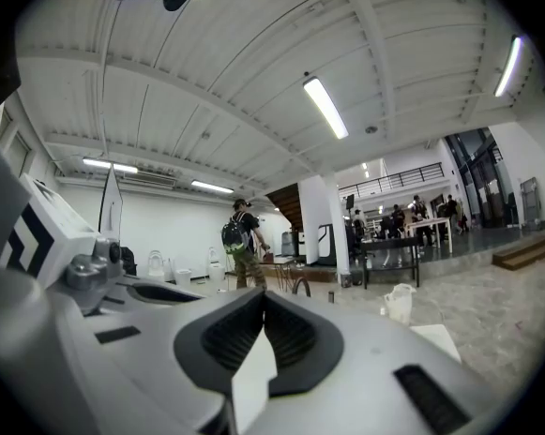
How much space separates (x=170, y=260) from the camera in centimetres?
336.7

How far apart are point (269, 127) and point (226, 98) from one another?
0.86 meters

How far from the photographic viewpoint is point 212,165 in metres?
3.07

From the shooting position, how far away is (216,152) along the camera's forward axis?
8.535ft

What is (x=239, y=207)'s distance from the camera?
6.751 feet

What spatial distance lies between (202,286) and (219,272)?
0.72 meters

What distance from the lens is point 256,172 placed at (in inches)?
144.30

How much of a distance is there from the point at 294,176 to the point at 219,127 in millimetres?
2329

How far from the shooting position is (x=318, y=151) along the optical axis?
2.91 m

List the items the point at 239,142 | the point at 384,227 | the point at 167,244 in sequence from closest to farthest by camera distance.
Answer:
the point at 239,142, the point at 167,244, the point at 384,227

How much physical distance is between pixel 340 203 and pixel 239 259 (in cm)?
244.7

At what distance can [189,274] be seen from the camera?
10.359ft

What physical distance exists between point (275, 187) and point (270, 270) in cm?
250.6

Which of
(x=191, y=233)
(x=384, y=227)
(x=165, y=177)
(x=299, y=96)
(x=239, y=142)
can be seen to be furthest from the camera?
(x=384, y=227)

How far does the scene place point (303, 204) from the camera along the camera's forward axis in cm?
379.4

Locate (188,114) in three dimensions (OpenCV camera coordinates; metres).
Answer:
(-1.209, -1.508, 1.579)

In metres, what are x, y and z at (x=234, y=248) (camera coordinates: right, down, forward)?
(-0.491, 0.415, 1.784)

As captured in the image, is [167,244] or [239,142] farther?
[167,244]

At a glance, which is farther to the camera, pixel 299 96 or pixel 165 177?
pixel 165 177

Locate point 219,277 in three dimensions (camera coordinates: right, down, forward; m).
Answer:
(-1.601, 1.837, 3.885)

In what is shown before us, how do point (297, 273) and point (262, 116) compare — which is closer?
point (262, 116)

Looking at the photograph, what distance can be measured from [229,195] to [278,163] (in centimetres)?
260.5

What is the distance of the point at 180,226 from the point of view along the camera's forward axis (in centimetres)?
378.9
